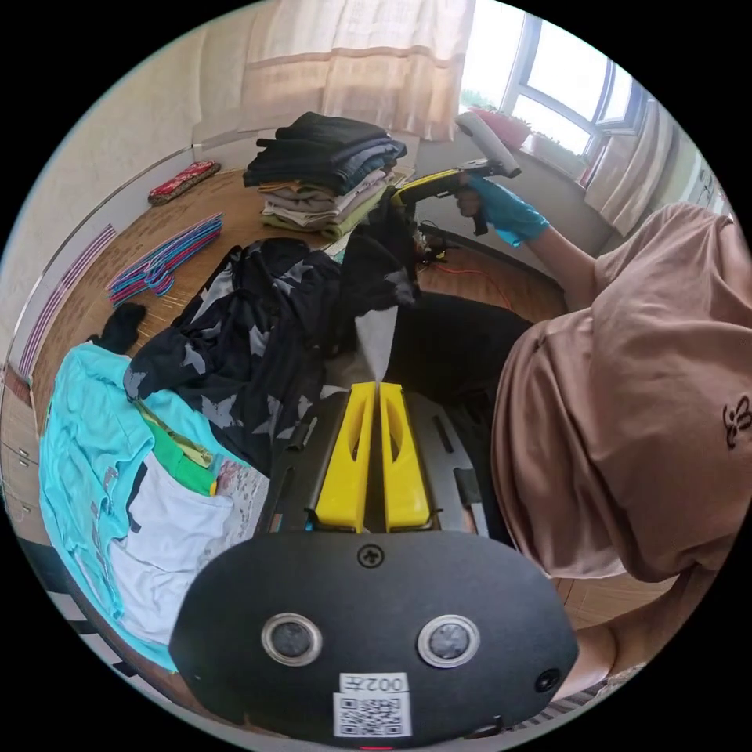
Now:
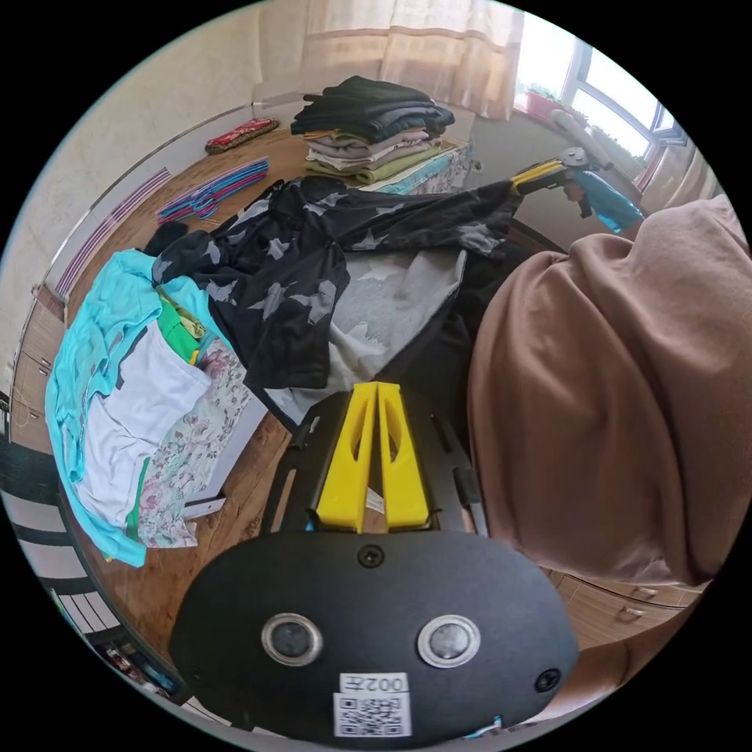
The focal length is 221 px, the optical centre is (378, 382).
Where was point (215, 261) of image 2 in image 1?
[201, 371]
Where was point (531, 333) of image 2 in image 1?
[554, 438]
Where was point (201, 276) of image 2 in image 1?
[190, 392]
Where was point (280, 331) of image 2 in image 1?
hidden
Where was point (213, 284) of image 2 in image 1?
[208, 402]
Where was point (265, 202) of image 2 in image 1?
[227, 276]
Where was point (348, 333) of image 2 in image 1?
hidden
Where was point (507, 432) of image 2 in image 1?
[544, 513]
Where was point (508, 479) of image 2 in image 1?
[547, 538]
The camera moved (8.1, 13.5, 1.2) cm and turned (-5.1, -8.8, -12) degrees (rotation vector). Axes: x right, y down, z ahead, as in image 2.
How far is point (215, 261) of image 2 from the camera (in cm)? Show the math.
Match in image 1: (201, 371)
Lens distortion: too large to triangulate
Depth ≈ 32.5 cm
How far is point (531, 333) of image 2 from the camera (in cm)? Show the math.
Match in image 1: (554, 438)
Lens distortion: too large to triangulate
Depth ≈ 16.7 cm
